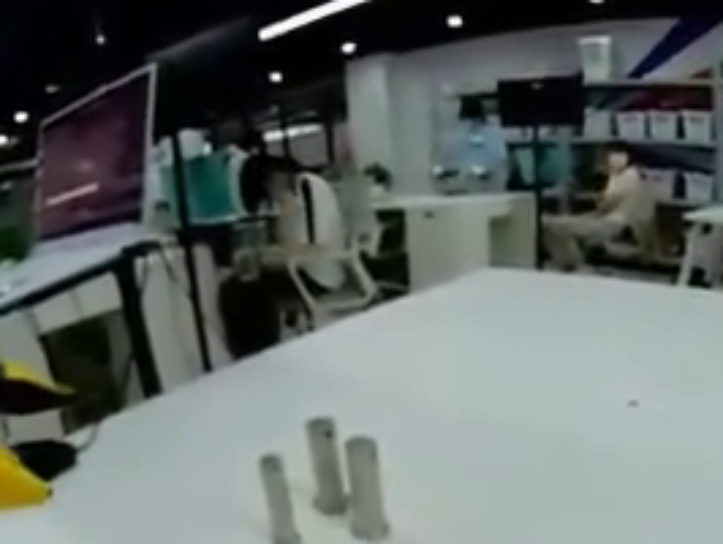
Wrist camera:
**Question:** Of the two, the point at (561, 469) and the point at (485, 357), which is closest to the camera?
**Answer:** the point at (561, 469)

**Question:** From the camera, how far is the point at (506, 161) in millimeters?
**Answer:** around 4867mm

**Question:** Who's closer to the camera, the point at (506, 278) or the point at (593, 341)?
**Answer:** the point at (593, 341)

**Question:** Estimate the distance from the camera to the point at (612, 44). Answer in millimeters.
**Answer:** around 5180mm

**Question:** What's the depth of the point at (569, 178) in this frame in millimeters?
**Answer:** around 4909mm

